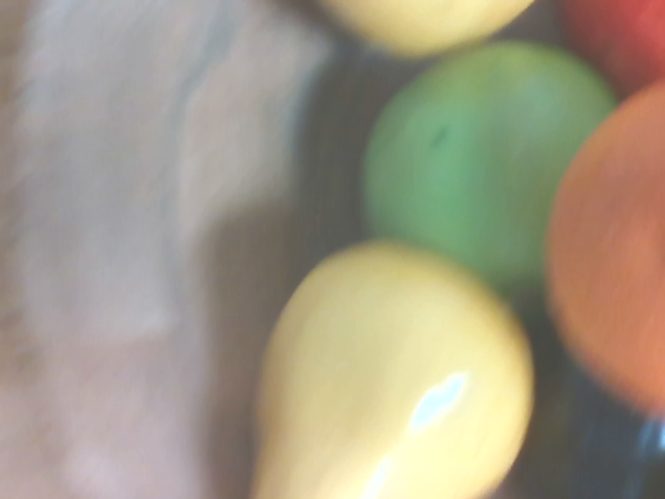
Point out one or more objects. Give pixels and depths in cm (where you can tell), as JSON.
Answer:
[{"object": "dark fruit", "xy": [608, 456]}, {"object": "yellow pear", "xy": [391, 422], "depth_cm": 22.8}, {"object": "green apple", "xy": [484, 161], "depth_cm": 25.3}]

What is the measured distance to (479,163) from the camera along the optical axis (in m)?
0.253

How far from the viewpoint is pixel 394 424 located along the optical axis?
0.747 ft

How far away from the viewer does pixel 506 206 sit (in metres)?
0.251

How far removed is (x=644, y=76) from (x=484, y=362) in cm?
9.4

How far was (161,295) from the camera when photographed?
11.00 inches

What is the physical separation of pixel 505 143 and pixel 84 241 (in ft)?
0.372

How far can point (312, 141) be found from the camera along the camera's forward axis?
29.9 cm

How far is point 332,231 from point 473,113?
0.206 feet

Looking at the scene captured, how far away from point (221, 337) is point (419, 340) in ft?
0.238

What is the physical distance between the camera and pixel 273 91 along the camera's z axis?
0.296m

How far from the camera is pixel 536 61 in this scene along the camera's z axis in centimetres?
26.2

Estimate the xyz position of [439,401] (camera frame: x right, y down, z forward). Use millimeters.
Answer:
(24, 34, 229)

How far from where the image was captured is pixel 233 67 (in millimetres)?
293

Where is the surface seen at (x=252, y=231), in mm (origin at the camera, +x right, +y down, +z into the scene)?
(-23, -5, 293)
